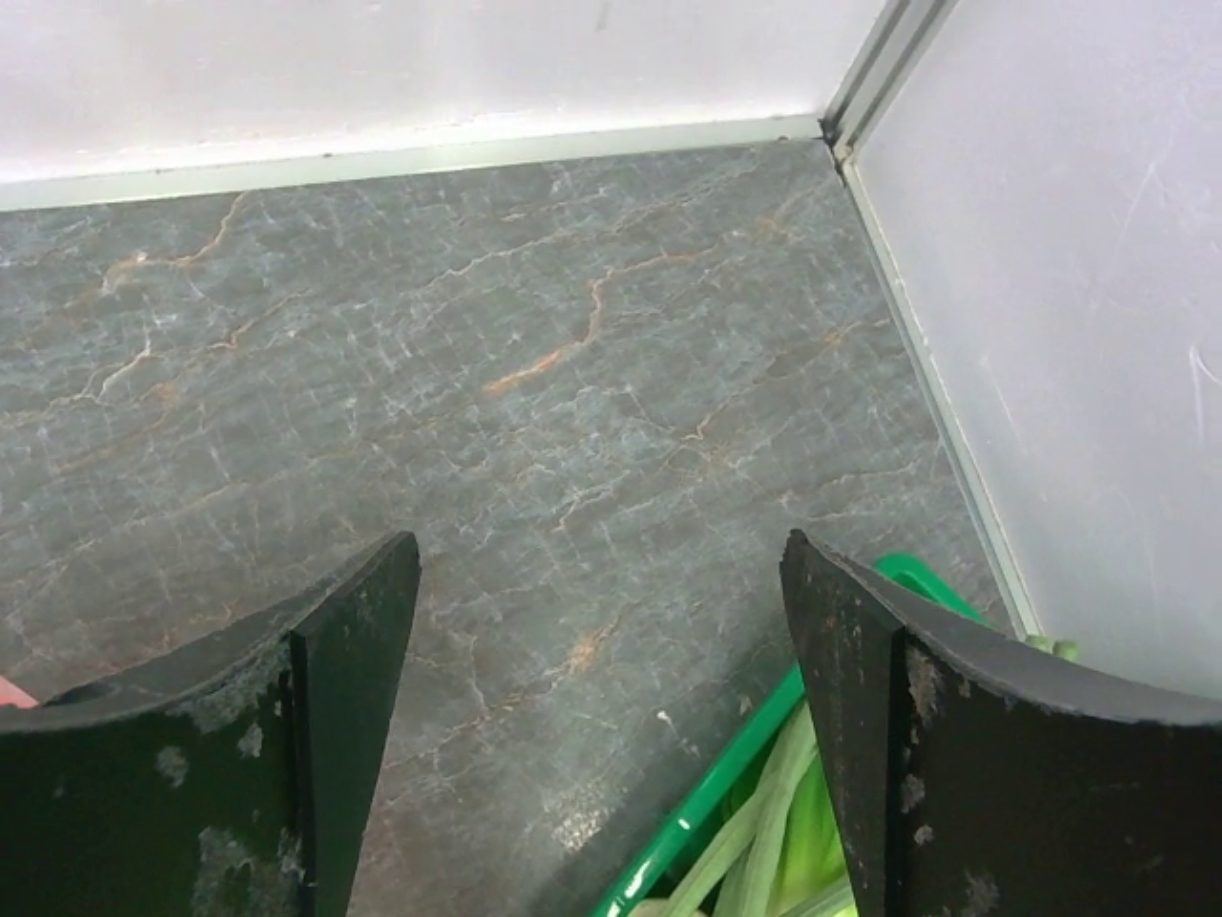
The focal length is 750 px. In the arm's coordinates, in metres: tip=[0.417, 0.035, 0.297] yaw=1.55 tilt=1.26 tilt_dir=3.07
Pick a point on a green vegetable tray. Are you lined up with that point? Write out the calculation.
Green vegetable tray: at (694, 822)
Spot straight below the gripper: (531, 680)
Offset right in the picture ≈ 0.072 m
Offset up in the picture ≈ -0.068 m
Picture right, in the arm's axes = (cos(yaw), sin(yaw)) = (cos(1.55), sin(1.55)) = (0.021, 1.000)
Picture up, in the arm's axes = (-sin(yaw), cos(yaw)) = (-1.000, 0.021)
Move = offset right · picture right + offset up · picture up = 0.072 · (0.021, 1.000) + (-0.068) · (-1.000, 0.021) = (0.070, 0.071) m
New position = tip + move = (0.417, 0.035) + (0.070, 0.071) = (0.487, 0.106) m
Distance to move = √(0.070² + 0.071²) = 0.100 m
Lined up (within 0.02 m)? 0.100 ≥ 0.02, so no
